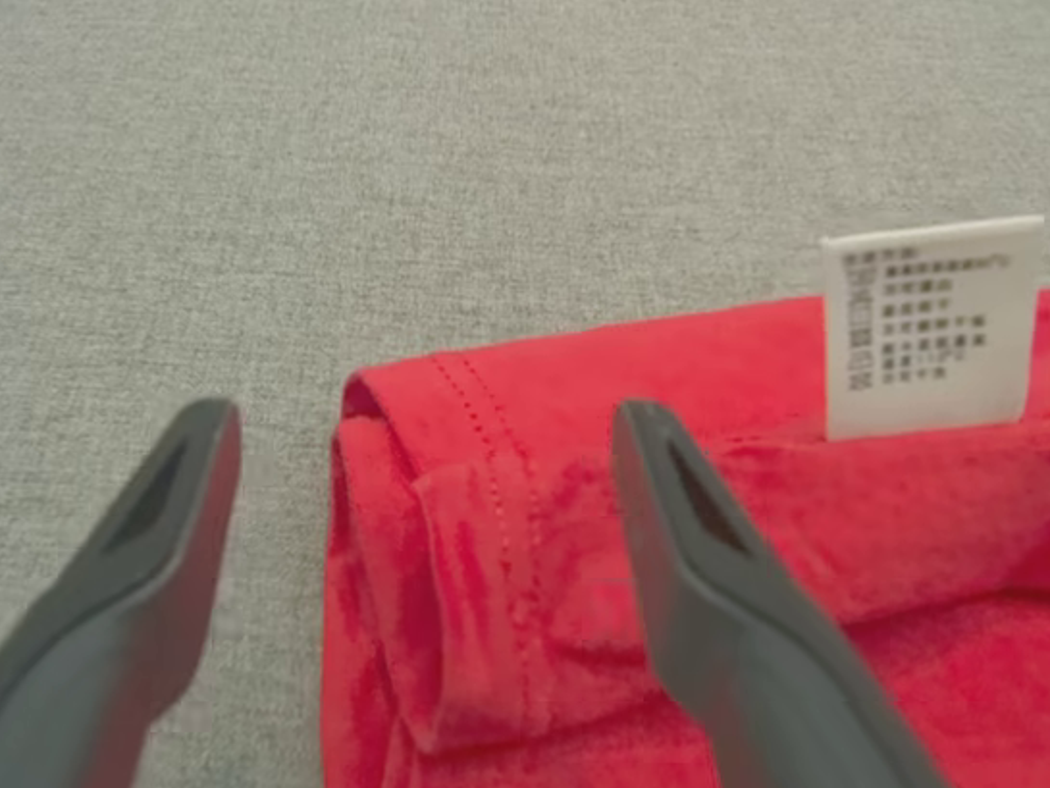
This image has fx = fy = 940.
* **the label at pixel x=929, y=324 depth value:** 4.8 in.
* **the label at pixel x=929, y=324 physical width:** 1.1 in.
